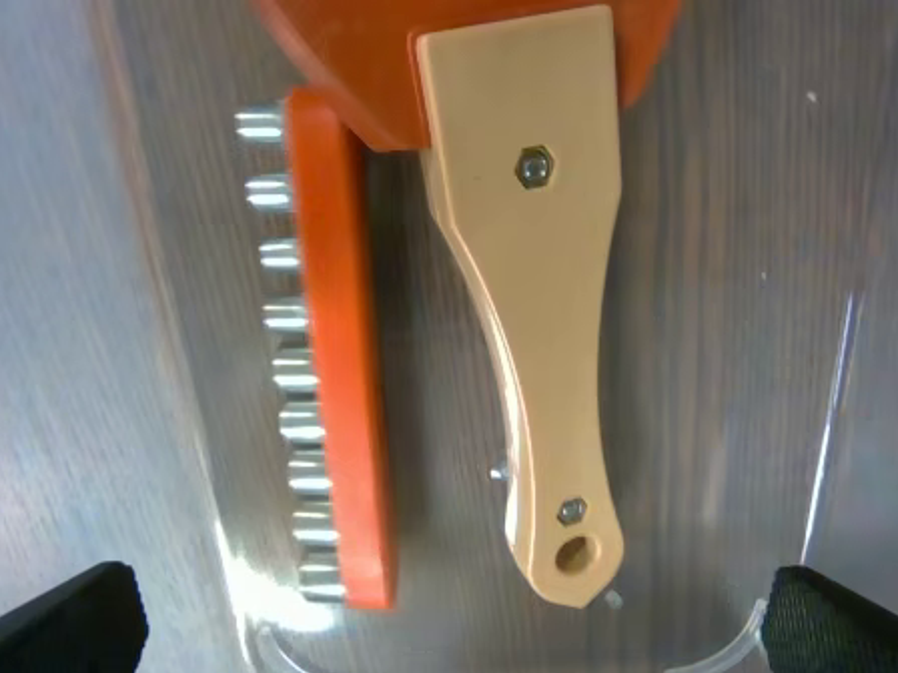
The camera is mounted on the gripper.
Test item: indicate whether the orange strip seen at (325,159) is located left or right of the gripper.
Left, as far as I can tell.

In the wrist-mounted camera's picture, how far above or below the tool's aim does the orange strip seen at (325,159) appear in inches?
Go 2 inches up.

